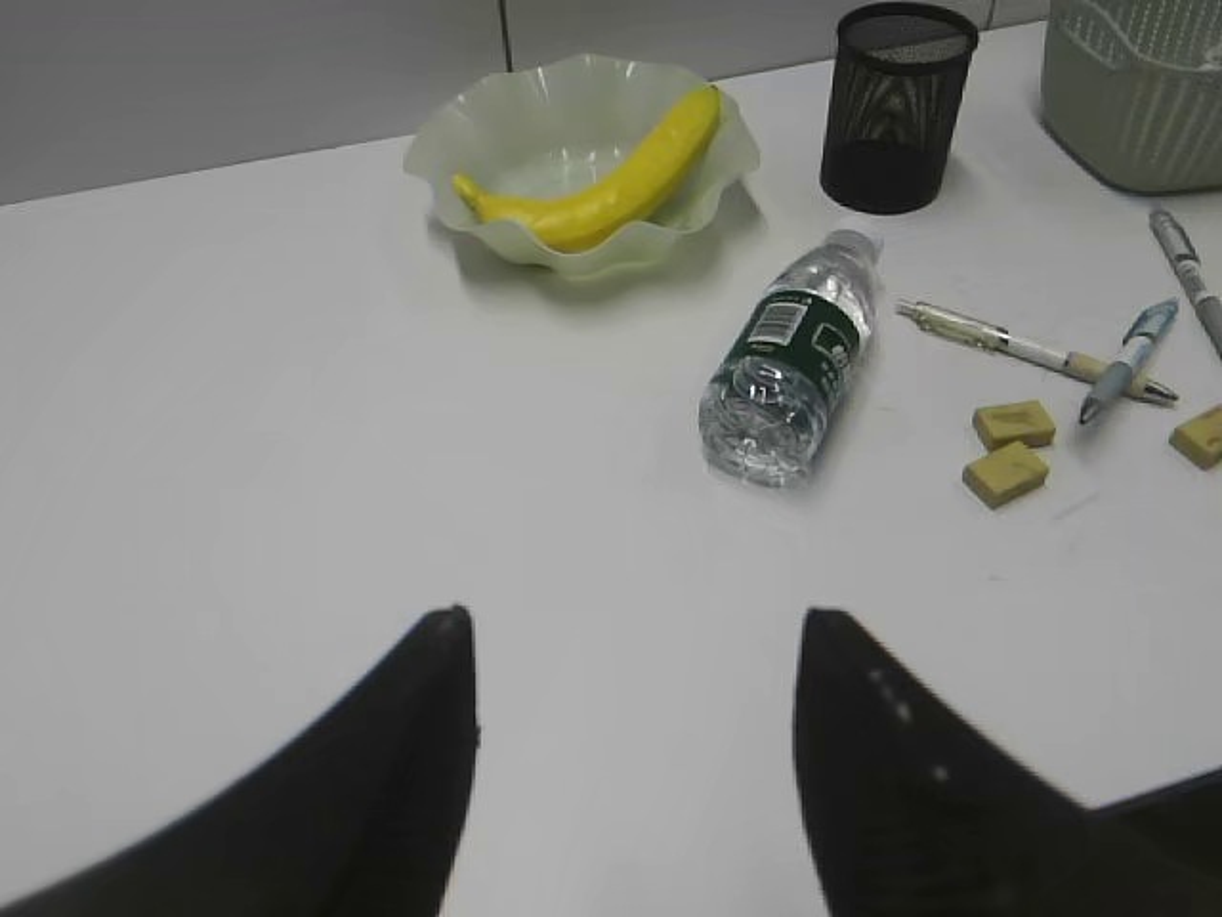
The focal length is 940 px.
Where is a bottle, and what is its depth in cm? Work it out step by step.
Pixel: (774, 392)
Endpoints: (746, 324), (852, 374)
Size in the image = sqrt((852 - 746)^2 + (374 - 324)^2) = 117 px
Physical size ≈ 5.6 cm
Depth = focal length * physical size / size in the image = 940 * 5.6 / 117 = 45.0 cm
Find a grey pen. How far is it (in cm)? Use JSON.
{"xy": [1156, 316], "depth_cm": 50.0}
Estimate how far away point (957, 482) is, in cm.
44.9
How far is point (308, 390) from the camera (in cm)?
51.2
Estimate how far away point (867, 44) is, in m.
0.580
